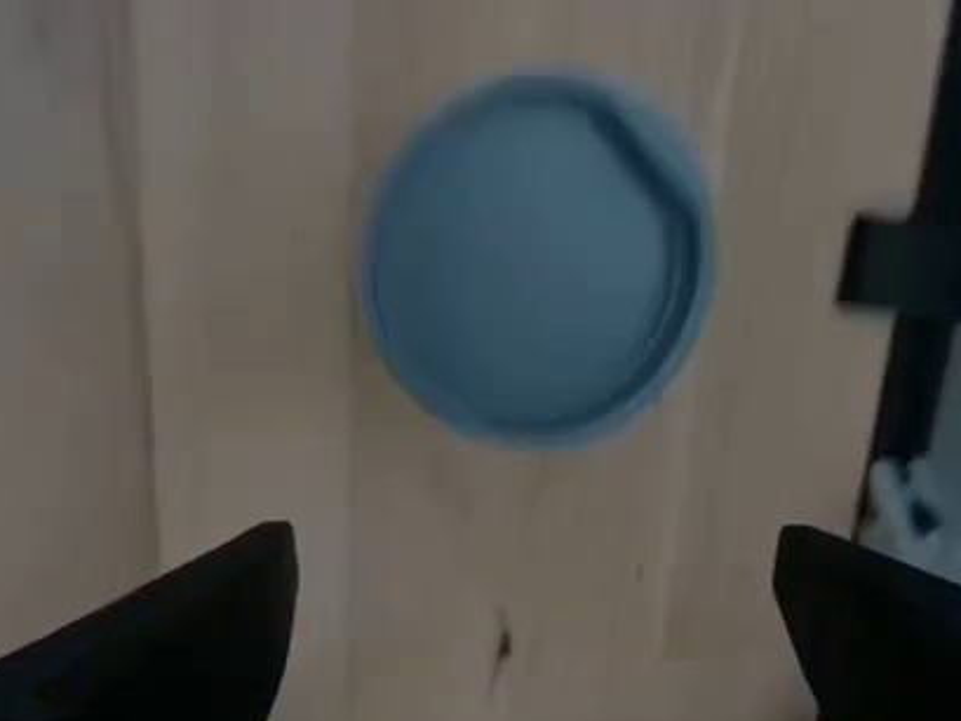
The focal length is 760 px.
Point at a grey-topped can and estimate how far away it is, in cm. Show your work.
Location: (536, 259)
Edge pixels: (535, 76), (535, 445)
Size in pixels = 445 − 76 = 369 px
Physical size ≈ 5.8 cm
Depth = focal length × physical size ÷ size in pixels = 760 × 5.8 ÷ 369 = 11.9 cm
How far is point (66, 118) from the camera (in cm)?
15.3
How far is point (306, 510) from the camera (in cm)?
18.6
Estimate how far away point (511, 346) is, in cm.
12.8
